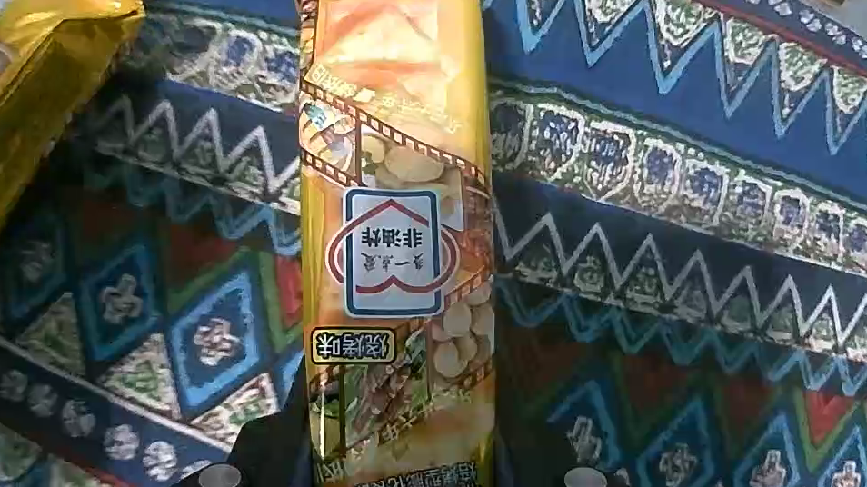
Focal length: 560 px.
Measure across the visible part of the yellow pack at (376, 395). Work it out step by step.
Physical size ≈ 3.2 cm
Edges: (309, 397), (493, 392)
Size in pixels = √((493 - 309)² + (397 - 392)²) = 184 px
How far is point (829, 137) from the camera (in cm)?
15.8
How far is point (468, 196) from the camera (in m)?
0.104
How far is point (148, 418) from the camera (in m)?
0.149
